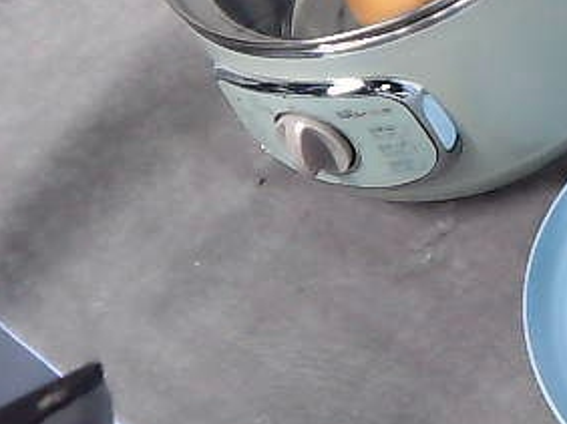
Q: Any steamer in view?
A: Yes.
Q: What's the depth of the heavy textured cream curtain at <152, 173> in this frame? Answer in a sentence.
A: I can't see the heavy textured cream curtain here.
